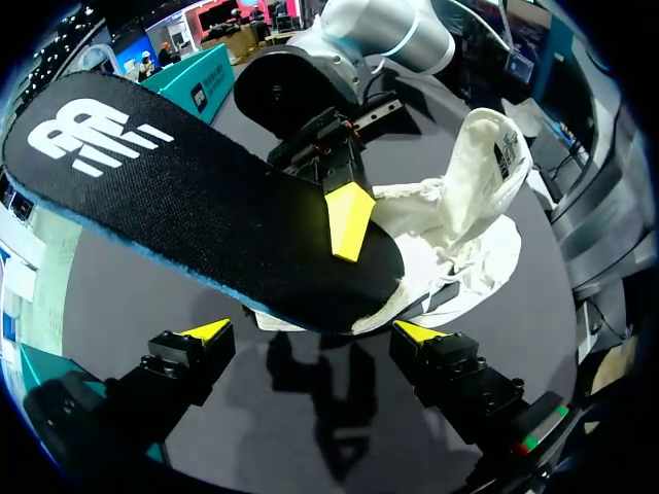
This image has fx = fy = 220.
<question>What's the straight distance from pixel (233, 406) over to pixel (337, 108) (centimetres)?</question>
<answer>27.5 cm</answer>
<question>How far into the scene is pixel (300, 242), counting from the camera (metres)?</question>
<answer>0.098 m</answer>
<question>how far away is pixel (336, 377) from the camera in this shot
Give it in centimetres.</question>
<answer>16.8 cm</answer>
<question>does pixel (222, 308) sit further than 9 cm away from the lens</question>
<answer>Yes</answer>
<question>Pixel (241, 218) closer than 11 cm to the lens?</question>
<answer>Yes</answer>
